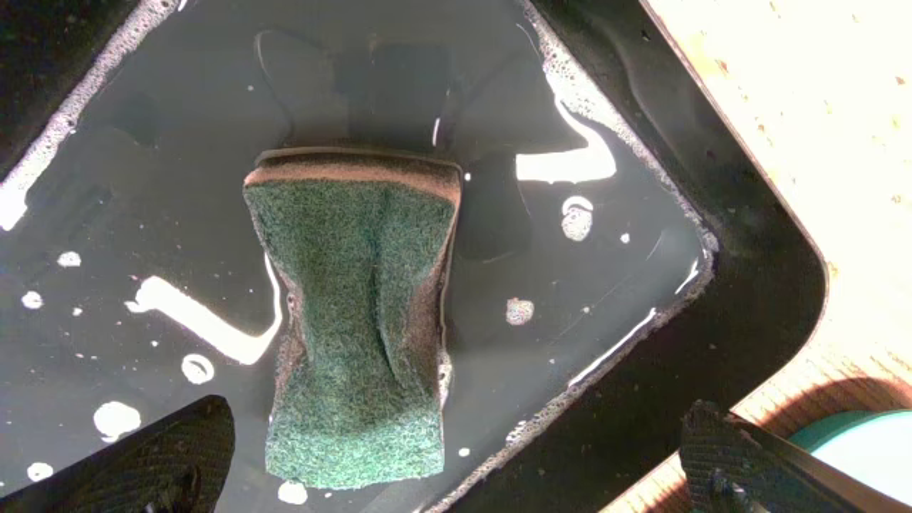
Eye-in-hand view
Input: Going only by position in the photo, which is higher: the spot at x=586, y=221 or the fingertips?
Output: the spot at x=586, y=221
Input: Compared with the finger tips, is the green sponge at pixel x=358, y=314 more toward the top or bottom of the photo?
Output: top
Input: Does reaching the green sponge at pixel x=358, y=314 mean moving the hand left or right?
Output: left
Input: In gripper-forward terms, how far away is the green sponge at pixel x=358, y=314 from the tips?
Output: 2.9 cm
